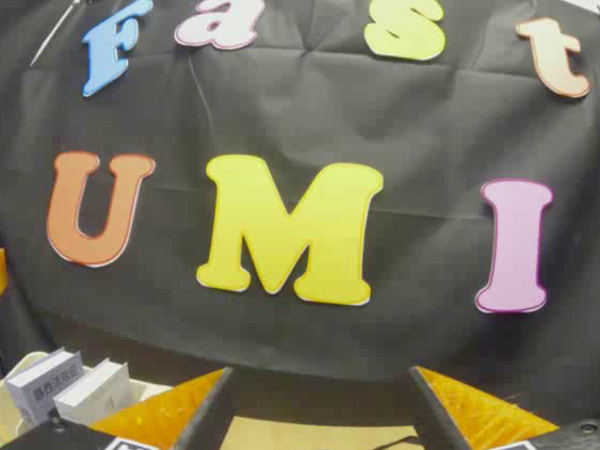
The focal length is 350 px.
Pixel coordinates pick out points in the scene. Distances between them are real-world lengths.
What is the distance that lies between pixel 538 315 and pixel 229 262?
0.655 metres

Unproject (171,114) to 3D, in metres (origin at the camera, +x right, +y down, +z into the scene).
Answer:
(-0.292, -0.286, 0.725)

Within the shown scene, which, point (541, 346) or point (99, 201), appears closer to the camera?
point (541, 346)

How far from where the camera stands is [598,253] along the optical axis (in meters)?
0.568

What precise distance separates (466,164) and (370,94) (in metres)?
0.250

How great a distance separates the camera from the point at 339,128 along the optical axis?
669 millimetres

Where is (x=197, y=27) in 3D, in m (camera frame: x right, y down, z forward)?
(-0.271, -0.587, 0.754)

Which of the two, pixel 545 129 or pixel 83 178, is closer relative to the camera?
pixel 545 129

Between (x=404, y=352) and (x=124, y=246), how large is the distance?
0.634 m

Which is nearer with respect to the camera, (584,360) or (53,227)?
(584,360)

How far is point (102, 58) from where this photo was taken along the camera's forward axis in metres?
0.750

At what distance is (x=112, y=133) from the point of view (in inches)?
28.73

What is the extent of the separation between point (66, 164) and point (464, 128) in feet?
3.001

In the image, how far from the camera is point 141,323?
0.670 meters

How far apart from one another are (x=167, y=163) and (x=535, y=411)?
1.068 m

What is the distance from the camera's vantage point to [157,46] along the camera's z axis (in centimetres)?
74.8

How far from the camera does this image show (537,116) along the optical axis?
0.597 metres

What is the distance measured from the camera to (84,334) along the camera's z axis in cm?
68.0

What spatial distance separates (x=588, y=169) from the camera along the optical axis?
0.567 meters

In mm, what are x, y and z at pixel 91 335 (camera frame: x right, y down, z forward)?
(-494, 282, 677)

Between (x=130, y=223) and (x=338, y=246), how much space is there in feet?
1.475
